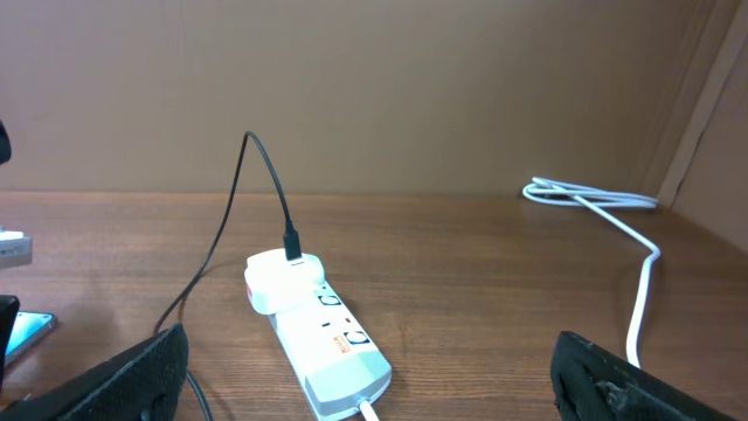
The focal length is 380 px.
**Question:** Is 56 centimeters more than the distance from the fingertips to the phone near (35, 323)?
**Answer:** Yep.

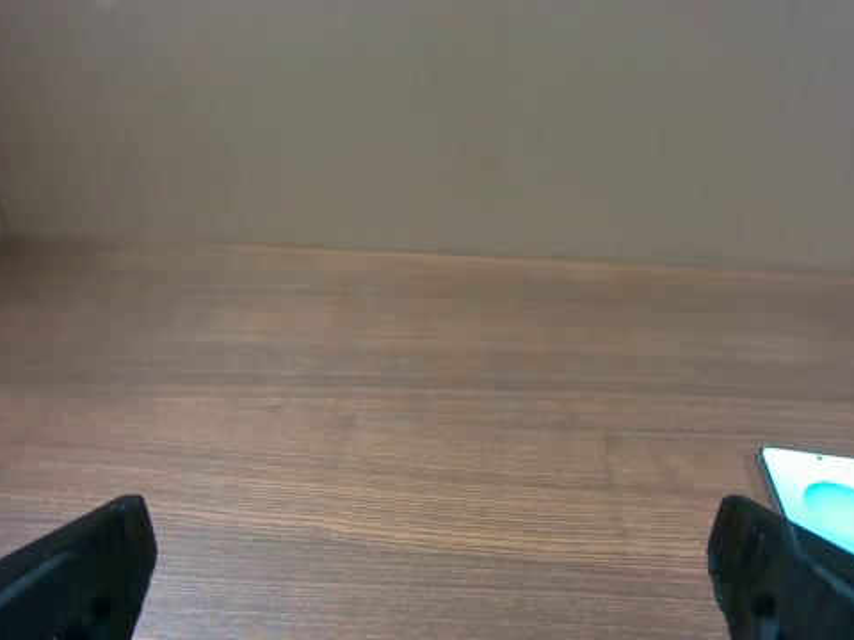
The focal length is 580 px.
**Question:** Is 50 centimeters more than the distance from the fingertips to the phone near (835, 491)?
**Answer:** Yep.

